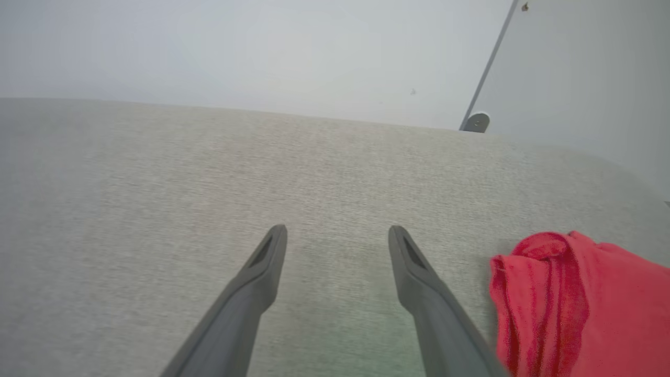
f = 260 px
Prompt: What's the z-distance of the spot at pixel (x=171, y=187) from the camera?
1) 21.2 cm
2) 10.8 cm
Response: 1

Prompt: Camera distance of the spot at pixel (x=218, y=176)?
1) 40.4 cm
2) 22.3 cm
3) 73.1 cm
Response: 2

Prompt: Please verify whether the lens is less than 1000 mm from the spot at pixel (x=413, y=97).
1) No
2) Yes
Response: 2

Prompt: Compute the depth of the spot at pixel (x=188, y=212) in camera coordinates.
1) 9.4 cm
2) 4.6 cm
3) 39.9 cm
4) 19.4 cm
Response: 4

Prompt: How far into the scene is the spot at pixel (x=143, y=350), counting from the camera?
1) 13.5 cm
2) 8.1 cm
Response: 1

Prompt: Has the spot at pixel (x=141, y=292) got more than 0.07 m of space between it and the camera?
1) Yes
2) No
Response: 1

